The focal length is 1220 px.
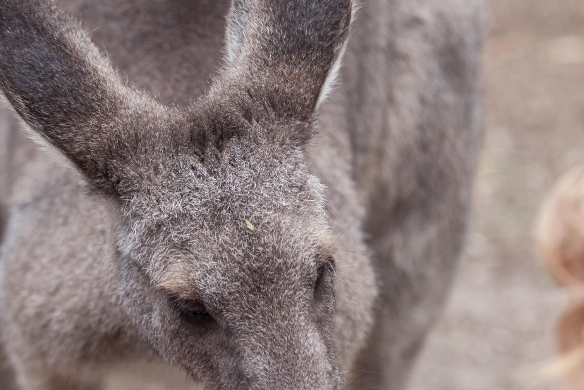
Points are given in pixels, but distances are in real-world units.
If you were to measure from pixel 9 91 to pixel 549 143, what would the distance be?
3.77 m

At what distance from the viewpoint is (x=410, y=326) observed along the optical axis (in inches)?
117

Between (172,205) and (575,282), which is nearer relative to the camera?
(575,282)

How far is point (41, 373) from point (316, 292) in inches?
27.6

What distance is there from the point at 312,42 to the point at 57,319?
0.74m

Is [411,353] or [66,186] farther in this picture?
[411,353]

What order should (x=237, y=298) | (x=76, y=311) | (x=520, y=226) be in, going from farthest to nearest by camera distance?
(x=520, y=226), (x=76, y=311), (x=237, y=298)

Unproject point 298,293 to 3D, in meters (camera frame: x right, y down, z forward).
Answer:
(0.01, 0.16, 2.04)

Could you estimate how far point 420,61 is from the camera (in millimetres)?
2951

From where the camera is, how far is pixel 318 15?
88.3 inches

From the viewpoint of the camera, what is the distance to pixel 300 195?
7.16 ft

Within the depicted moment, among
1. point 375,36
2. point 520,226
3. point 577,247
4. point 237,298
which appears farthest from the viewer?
point 520,226

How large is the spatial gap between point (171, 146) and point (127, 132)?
82 millimetres

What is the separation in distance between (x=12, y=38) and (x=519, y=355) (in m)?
2.53

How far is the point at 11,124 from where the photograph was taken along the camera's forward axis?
273cm

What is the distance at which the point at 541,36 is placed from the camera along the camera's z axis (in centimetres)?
642

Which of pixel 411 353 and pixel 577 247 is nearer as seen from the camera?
pixel 577 247

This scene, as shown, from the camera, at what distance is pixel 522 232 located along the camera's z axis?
4.92 m

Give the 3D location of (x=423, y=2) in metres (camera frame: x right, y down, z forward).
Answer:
(0.32, -0.46, 2.99)

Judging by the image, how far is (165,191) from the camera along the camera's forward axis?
216cm

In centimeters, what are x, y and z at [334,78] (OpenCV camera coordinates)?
(8, -22, 232)

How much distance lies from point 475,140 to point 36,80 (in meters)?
1.43

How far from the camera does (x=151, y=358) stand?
7.83 ft
